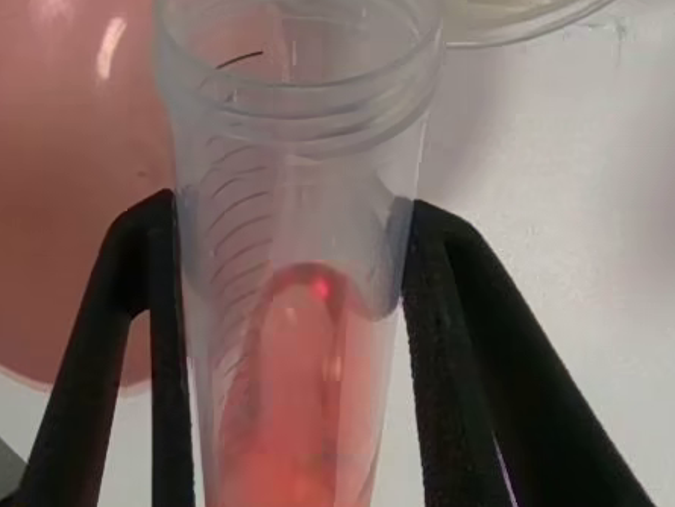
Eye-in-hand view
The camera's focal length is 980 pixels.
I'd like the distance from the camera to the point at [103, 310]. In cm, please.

10.8 cm

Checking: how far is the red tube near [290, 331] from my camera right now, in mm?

120 mm

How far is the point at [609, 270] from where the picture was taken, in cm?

26.7 cm

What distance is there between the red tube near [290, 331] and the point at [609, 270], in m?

0.165 m

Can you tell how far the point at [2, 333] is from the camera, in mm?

275 mm

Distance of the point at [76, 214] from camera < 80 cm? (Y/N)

Y

